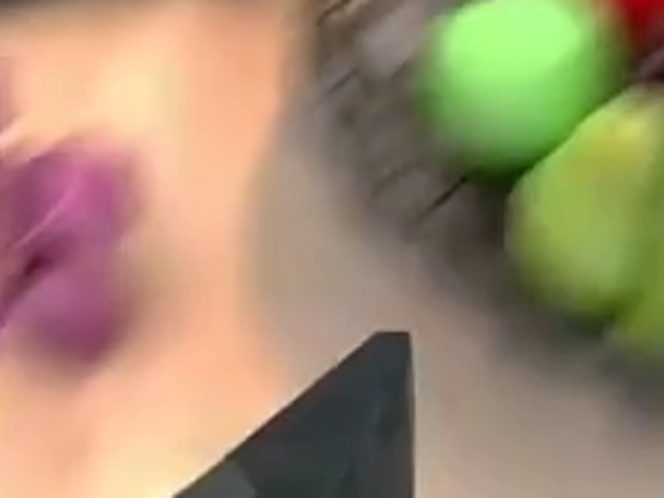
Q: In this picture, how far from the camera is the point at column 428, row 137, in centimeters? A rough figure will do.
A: The point at column 428, row 137 sits about 41 cm away.
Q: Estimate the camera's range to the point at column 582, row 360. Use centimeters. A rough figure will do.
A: Estimated at 38 cm.
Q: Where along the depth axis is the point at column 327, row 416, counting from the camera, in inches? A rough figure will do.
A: It's roughly 3 in from the lens.
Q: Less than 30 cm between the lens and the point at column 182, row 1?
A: no
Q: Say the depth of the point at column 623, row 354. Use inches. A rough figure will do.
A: Roughly 15 in.
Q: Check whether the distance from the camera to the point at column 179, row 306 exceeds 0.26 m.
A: yes
